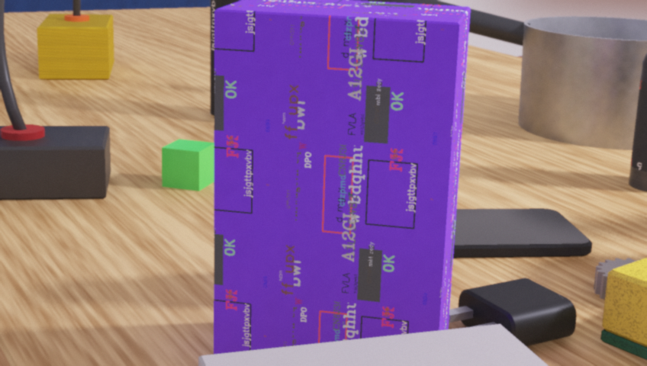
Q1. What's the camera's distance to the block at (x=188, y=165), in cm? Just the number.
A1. 73.2

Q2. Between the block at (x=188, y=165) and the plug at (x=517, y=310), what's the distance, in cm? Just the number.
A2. 31.4

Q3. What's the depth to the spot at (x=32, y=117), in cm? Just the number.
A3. 94.6

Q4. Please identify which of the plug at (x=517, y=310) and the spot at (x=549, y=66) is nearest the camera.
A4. plug at (x=517, y=310)

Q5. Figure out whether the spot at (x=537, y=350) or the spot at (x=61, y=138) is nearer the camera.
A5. spot at (x=537, y=350)

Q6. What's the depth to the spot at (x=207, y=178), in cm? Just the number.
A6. 74.8

